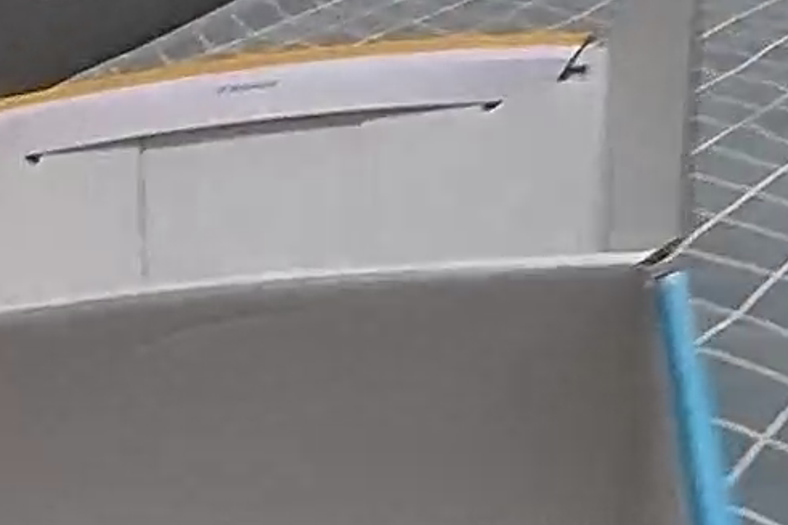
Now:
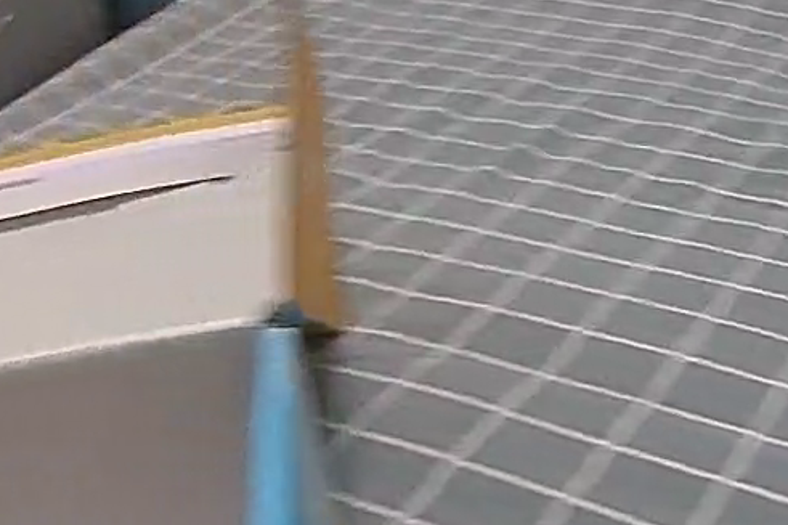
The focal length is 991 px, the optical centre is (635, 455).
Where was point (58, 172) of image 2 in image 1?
[295, 79]
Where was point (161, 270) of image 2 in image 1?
[413, 197]
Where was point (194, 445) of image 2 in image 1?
[535, 401]
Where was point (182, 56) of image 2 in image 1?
out of view
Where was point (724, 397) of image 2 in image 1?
out of view
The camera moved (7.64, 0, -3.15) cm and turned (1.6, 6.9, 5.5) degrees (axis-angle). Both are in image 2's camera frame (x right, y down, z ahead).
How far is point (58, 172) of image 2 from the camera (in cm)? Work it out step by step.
In image 1: (295, 79)
Lens distortion: too large to triangulate
Depth ≈ 43.6 cm
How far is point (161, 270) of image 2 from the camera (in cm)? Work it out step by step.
In image 1: (413, 197)
Lens distortion: too large to triangulate
Depth ≈ 45.5 cm
